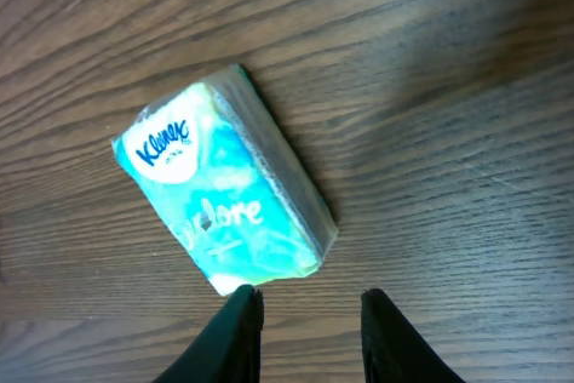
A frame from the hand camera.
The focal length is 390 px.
I'd like to know the width of the teal packet at x=205, y=153.
a: 53 mm
b: 122 mm
c: 80 mm
d: 185 mm
a

Quick one: depth of the teal packet at x=205, y=153?
a: 190 mm
b: 126 mm
c: 83 mm
d: 287 mm
b

